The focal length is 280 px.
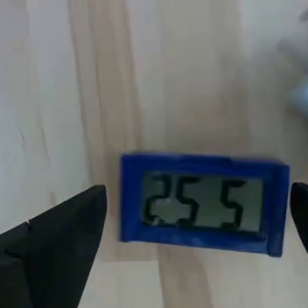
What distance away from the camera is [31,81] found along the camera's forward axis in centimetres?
12.9

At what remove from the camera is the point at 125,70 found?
0.120 metres

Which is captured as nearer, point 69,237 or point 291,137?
point 69,237

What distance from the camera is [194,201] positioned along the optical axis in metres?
0.109

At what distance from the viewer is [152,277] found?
0.429 ft

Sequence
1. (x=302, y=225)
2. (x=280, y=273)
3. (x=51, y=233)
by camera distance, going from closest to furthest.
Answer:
(x=51, y=233) < (x=302, y=225) < (x=280, y=273)

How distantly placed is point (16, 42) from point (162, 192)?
0.091 metres

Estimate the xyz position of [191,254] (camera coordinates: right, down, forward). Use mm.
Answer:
(17, 44, 125)

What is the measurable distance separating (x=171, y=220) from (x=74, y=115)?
0.203 ft

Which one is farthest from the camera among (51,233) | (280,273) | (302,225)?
(280,273)

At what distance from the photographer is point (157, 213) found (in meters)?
0.114

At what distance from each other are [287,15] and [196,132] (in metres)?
0.057

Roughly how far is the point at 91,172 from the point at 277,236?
82 millimetres

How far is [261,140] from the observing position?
0.112 m

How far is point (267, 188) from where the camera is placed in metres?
0.102

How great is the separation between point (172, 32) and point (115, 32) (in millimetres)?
24

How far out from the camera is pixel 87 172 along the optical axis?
130 mm

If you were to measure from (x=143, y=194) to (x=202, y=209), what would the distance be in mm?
24

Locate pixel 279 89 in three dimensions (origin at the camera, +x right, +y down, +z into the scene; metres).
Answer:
(0.050, -0.025, 0.108)

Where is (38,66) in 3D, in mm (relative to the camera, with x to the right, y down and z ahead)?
(-50, -38, 128)

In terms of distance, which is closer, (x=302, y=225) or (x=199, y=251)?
(x=302, y=225)

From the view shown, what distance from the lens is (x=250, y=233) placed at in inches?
4.19
